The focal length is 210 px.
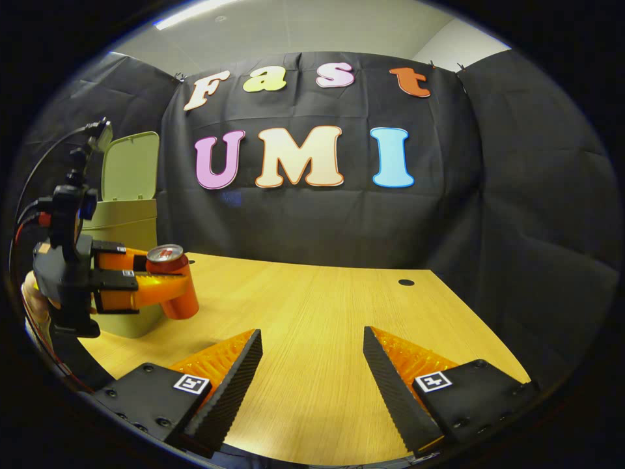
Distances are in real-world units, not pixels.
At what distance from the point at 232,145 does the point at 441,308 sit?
3.336 ft

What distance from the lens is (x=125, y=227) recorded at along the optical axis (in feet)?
0.831

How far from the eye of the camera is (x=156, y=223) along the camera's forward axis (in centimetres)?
89.5

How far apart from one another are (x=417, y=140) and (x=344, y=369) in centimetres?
85.6

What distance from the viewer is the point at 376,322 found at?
0.361 metres

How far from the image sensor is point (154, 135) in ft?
1.091

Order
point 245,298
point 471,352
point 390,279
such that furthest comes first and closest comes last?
point 390,279
point 245,298
point 471,352

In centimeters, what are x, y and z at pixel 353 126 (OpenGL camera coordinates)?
(16.5, 49.4, -74.5)

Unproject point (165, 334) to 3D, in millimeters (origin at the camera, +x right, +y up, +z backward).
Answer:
(-266, -195, -274)

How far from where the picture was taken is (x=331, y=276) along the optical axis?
636mm

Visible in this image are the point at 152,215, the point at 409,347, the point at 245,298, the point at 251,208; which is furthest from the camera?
the point at 251,208

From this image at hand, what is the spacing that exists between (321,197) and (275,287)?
42.8 centimetres

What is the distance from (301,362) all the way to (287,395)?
71mm

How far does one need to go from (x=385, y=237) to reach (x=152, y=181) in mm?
750

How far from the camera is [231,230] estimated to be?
2.924ft

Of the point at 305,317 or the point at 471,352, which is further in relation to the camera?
the point at 305,317

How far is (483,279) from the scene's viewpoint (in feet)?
2.109

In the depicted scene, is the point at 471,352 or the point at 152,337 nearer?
the point at 471,352

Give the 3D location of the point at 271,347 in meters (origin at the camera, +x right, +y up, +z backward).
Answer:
(-0.062, -0.195, -0.283)

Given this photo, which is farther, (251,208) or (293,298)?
(251,208)

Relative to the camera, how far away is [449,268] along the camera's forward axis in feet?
2.342

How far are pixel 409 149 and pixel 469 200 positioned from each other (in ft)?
1.049

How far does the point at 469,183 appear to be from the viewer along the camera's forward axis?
2.113 feet
